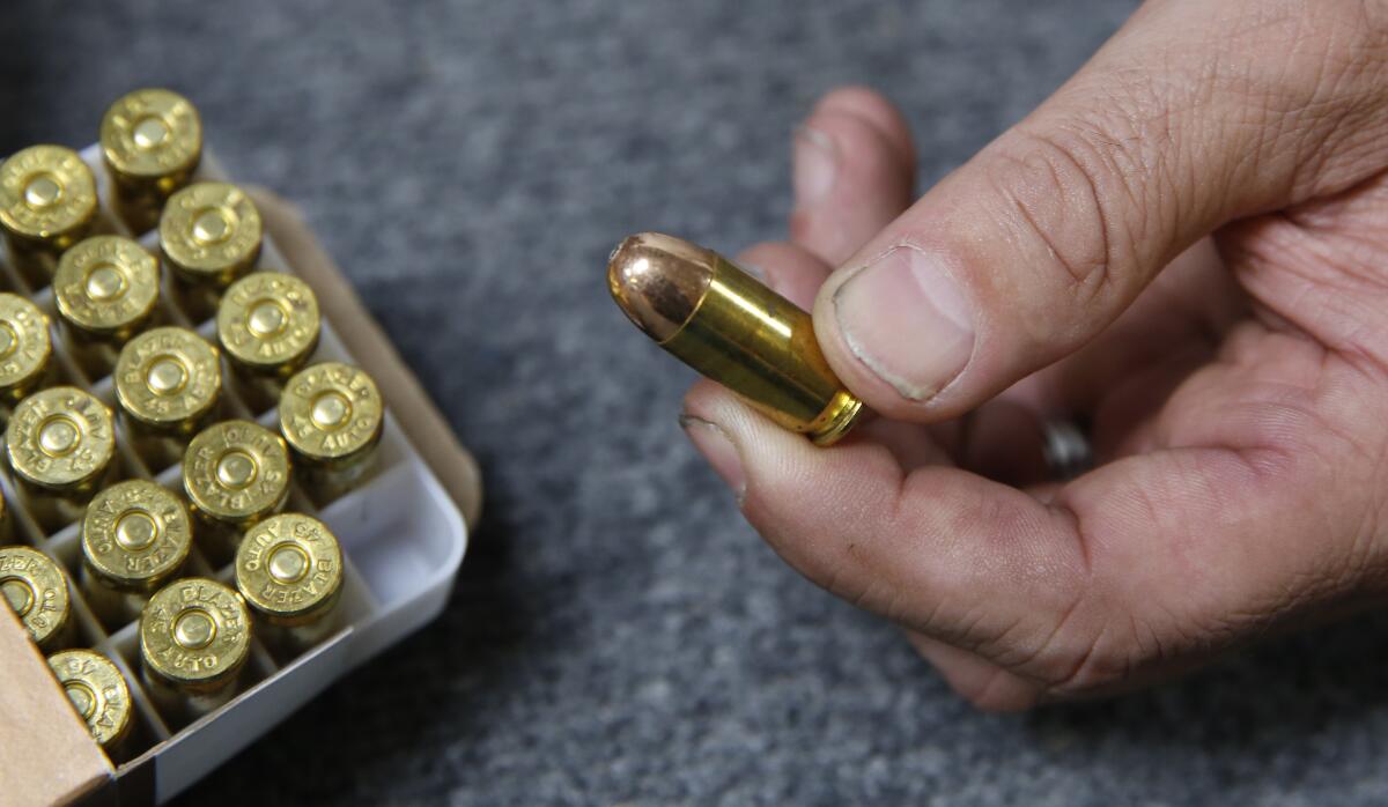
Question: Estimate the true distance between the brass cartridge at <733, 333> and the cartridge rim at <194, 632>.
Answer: 6.6 cm

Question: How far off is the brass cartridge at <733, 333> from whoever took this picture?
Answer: I'd say 20.9 cm.

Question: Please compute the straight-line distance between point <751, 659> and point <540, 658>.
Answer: 2.8 cm

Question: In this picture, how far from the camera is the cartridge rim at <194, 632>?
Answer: Roughly 21.7 cm from the viewpoint.

